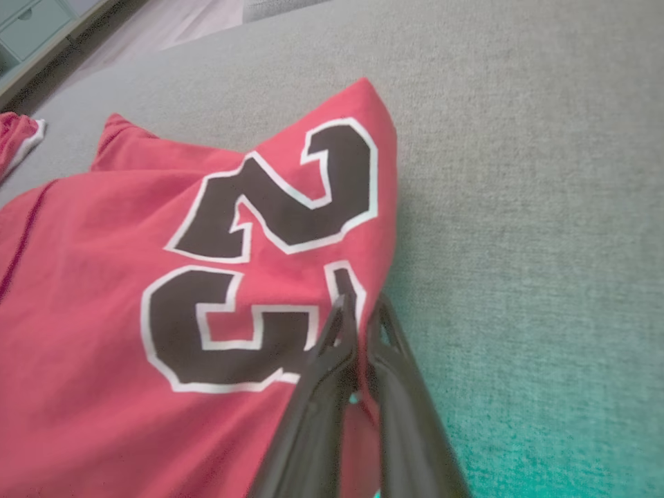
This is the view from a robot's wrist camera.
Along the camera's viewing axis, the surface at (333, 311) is 9 centimetres out.
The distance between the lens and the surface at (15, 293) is 15 centimetres.
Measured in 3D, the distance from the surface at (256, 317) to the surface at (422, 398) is 6 centimetres.
